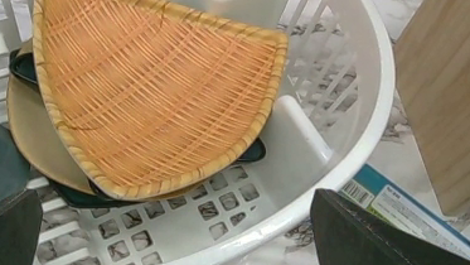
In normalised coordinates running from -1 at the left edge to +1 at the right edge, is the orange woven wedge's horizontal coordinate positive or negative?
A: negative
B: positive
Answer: A
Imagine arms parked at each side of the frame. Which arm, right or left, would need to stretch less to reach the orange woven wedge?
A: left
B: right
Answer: A
